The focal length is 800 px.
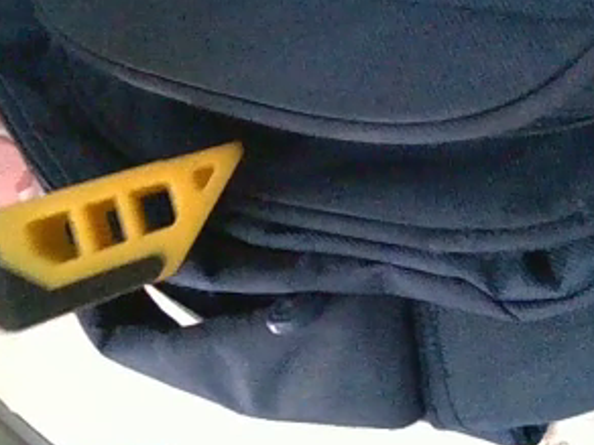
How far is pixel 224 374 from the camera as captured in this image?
0.217 m

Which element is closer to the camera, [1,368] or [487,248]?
[487,248]

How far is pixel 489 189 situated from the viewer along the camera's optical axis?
16.4cm

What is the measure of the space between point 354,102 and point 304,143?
0.104ft

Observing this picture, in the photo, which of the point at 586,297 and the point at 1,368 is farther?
the point at 1,368

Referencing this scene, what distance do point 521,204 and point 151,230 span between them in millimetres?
82

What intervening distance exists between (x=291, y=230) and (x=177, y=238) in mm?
28

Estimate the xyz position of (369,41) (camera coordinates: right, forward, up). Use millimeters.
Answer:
(15, 167, 38)

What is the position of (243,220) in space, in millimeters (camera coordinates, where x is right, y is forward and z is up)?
(-13, 203, 1)

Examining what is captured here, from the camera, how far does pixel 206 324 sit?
21.7cm

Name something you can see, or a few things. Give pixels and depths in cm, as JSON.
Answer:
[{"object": "backpack", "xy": [544, 96], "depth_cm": 14.0}]

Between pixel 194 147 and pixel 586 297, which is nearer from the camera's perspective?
pixel 586 297

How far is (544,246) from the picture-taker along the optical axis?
161 millimetres

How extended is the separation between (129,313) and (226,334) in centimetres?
3.6

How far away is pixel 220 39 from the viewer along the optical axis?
0.639 ft

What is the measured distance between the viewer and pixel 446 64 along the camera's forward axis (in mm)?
154

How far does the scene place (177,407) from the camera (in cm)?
32.8

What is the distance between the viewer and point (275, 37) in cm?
18.4
